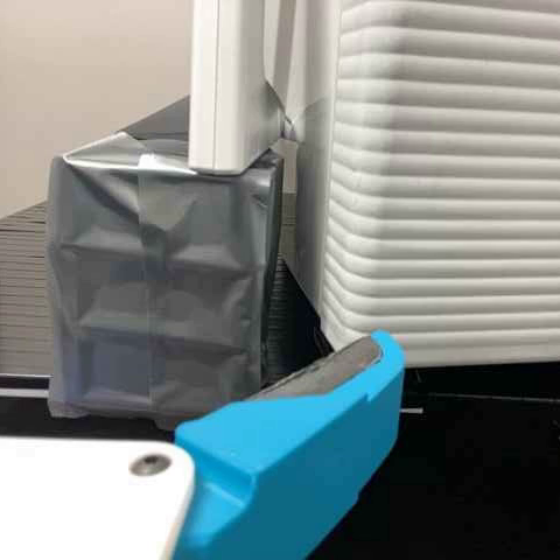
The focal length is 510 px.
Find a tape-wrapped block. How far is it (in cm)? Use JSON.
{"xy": [158, 292], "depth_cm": 21.0}
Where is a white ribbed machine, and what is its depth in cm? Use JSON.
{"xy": [503, 186], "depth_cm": 18.1}
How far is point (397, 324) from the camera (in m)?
0.194
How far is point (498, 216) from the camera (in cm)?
18.5
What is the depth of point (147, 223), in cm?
19.9
